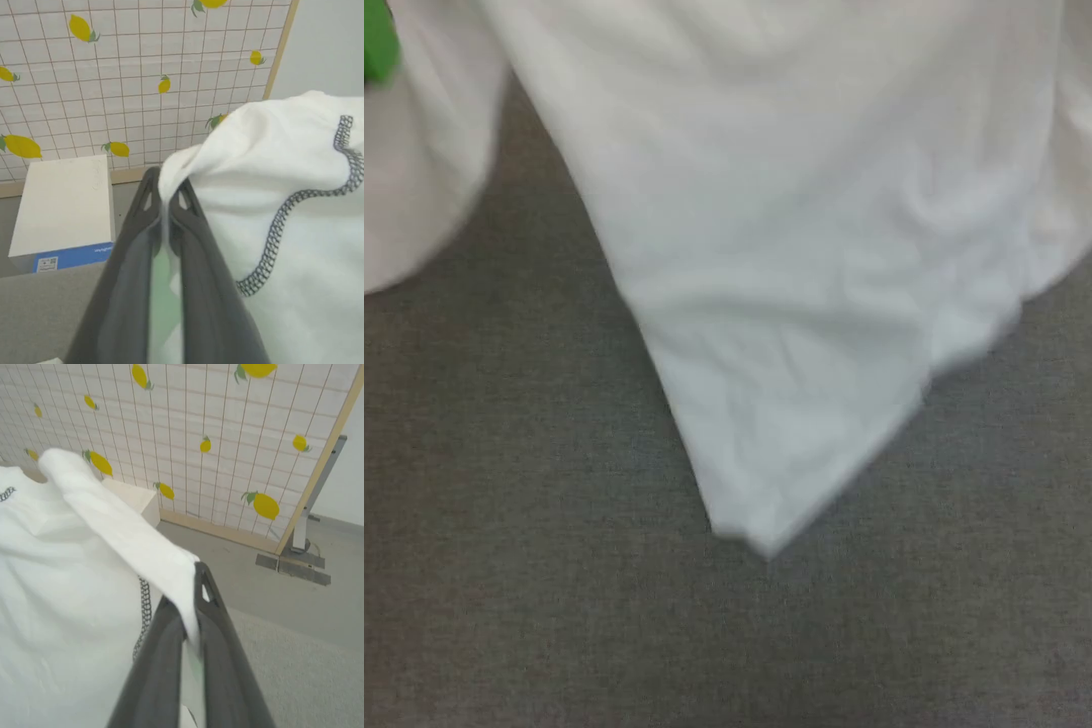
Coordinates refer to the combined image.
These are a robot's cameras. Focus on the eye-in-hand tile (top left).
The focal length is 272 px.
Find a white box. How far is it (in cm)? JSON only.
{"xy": [67, 204], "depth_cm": 68.0}
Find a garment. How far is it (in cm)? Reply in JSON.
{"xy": [356, 233], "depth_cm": 14.9}
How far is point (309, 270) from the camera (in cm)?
14.4
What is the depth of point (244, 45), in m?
0.652
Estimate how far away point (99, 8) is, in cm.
54.4
